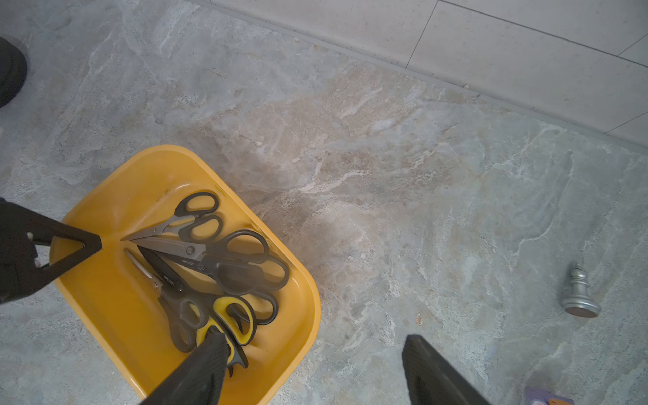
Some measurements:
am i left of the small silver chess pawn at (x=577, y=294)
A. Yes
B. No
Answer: A.
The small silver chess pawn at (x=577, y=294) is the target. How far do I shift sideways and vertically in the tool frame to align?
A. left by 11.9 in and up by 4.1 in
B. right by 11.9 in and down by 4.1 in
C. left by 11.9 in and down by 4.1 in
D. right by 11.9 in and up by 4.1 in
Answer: B.
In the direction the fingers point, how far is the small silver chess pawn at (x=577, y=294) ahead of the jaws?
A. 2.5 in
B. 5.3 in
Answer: B.
